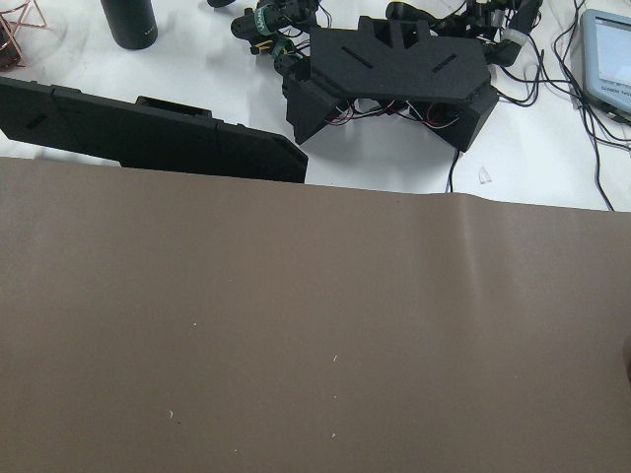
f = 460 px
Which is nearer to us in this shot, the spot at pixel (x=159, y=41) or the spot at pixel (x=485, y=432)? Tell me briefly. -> Closer: the spot at pixel (x=485, y=432)
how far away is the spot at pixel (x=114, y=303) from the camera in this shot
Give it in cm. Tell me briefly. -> 46.5 cm.
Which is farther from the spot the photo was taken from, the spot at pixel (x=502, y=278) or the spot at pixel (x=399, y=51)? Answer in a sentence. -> The spot at pixel (x=399, y=51) is further.
